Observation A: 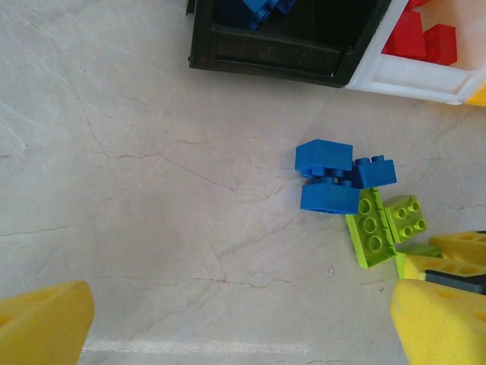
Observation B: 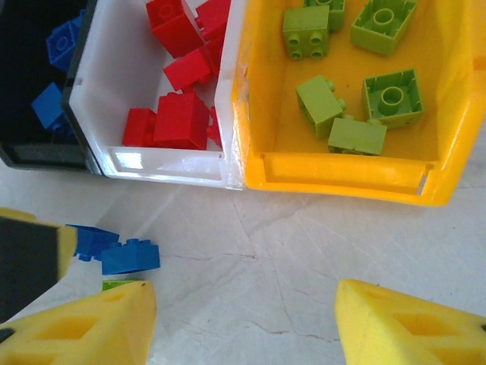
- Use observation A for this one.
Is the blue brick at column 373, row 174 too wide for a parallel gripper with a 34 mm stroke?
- no
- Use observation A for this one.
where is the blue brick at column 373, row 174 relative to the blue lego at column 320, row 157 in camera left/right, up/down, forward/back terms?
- right 45 mm; down 11 mm; forward 13 mm
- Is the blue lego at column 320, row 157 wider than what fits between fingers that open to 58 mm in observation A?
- no
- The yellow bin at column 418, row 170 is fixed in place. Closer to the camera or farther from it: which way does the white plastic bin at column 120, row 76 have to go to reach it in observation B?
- closer
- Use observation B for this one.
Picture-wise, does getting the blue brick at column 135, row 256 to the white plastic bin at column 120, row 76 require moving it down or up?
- up
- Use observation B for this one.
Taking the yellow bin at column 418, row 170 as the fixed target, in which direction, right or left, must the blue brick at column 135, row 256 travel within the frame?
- right
